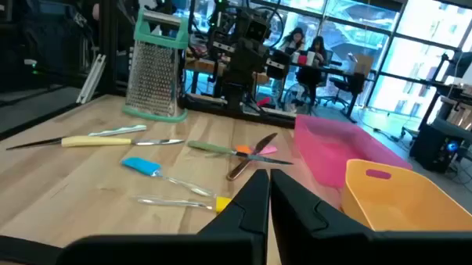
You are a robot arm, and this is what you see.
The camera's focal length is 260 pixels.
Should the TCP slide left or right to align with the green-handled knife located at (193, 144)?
left
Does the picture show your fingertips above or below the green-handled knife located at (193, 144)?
below
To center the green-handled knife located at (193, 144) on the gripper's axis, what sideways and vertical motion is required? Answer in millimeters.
127 millimeters left, then 142 millimeters down
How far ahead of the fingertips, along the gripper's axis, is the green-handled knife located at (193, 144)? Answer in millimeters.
400 millimeters
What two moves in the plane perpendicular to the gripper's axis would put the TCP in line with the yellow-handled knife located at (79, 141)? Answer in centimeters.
30.4 centimeters left, then 10.1 centimeters down
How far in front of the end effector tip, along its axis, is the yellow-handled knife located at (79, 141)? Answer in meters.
0.312 meters
